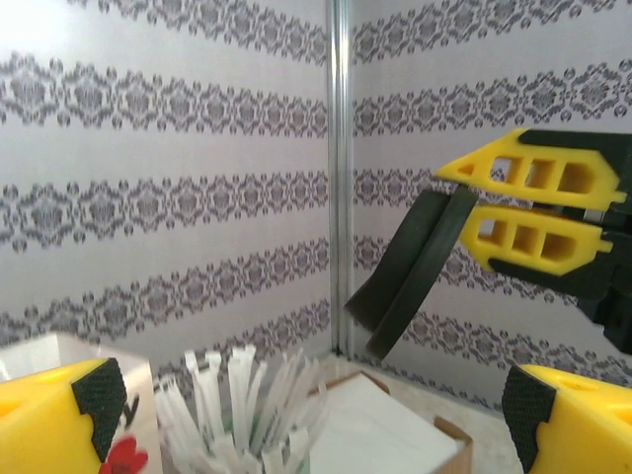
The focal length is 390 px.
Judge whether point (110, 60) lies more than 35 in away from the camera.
no
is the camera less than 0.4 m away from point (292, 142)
no
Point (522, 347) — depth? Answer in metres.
0.628 m
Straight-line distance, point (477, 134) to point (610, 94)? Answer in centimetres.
17.2 cm
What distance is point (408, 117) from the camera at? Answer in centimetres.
69.2 cm
